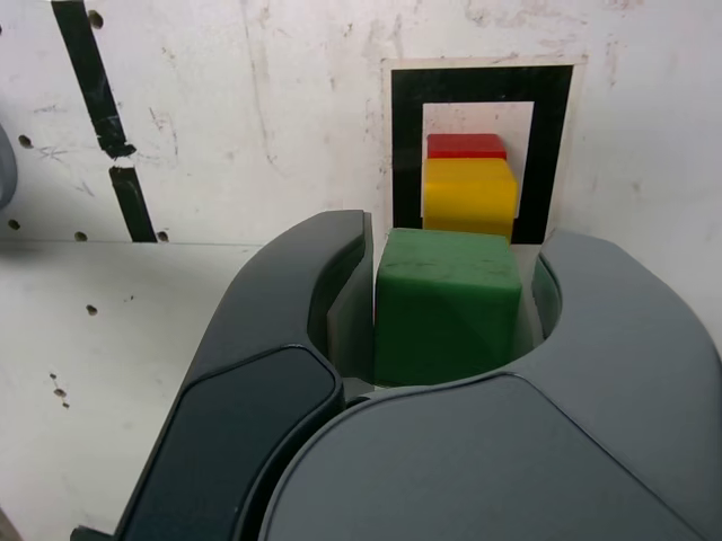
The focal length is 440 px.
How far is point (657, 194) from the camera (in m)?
0.26
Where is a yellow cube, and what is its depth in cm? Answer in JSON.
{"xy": [469, 192], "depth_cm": 18.7}
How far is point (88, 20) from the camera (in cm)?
24.9
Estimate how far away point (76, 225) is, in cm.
31.9
